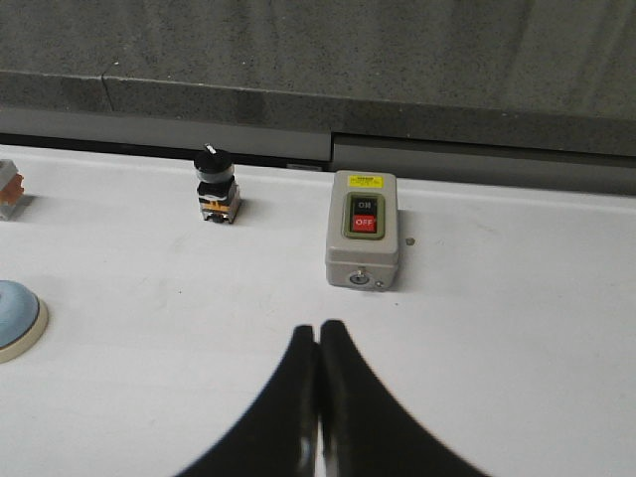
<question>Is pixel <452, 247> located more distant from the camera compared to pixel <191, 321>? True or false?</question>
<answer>true</answer>
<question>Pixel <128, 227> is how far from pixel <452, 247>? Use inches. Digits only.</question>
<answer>12.0</answer>
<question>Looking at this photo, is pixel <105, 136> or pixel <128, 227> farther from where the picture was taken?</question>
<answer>pixel <105, 136></answer>
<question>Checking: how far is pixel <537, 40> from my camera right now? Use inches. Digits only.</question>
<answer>21.4</answer>
